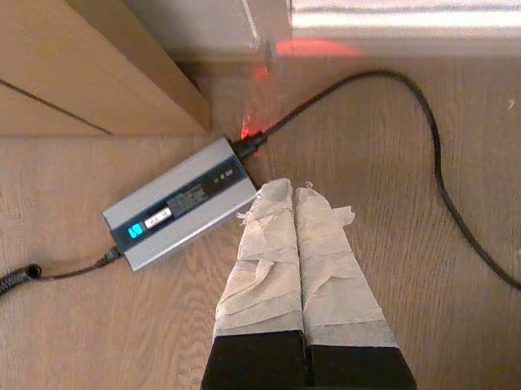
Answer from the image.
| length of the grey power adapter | 22 cm |
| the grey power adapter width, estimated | 10 cm |
